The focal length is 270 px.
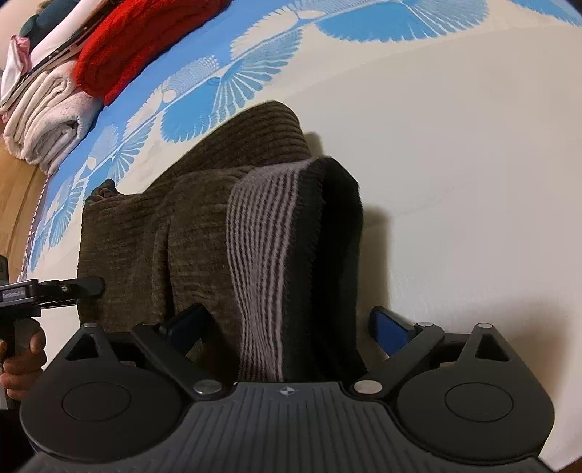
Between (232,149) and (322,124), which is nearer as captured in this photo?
(232,149)

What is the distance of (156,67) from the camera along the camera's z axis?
593 mm

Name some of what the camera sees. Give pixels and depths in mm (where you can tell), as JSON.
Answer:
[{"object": "red knit", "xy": [145, 47], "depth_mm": 590}, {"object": "pants", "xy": [174, 218]}]

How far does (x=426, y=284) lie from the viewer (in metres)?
0.14

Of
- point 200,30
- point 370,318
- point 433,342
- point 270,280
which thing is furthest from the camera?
point 200,30

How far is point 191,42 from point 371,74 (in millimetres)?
601

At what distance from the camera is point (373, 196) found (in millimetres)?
171

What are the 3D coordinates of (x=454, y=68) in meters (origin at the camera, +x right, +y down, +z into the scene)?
(0.147, -0.156, 0.171)

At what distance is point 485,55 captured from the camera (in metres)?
0.16

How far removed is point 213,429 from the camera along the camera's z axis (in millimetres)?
43

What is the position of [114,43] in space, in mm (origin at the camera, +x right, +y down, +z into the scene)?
(-525, -604, 519)

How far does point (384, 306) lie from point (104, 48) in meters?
0.96

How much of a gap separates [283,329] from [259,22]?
0.54 meters

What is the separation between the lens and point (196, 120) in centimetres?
33.3

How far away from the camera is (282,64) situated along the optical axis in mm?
288

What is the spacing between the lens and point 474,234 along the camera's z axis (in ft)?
0.43

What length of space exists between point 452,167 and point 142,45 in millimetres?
898

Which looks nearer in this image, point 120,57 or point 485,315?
point 485,315
